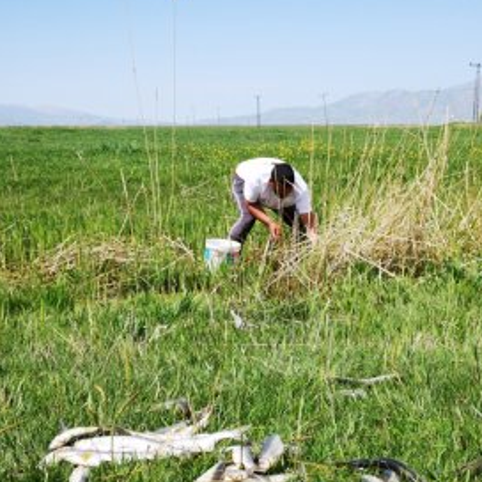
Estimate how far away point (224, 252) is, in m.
5.879
